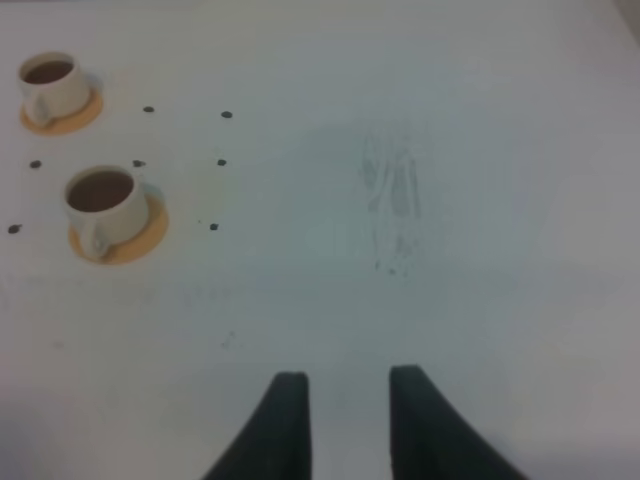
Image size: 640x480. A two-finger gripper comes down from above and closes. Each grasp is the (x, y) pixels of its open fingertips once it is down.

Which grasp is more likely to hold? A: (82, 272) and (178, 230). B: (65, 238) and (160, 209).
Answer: B

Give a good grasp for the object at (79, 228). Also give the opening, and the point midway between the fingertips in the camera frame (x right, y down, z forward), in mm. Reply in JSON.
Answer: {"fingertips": [[59, 236], [162, 198]], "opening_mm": 78, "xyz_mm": [-155, -20, 456]}

